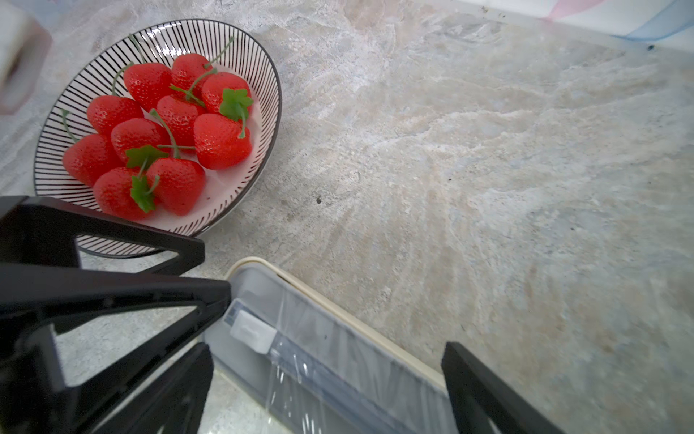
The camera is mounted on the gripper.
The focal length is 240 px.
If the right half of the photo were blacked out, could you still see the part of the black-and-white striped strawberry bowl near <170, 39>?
Yes.
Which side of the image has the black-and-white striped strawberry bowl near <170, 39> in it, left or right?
Left.
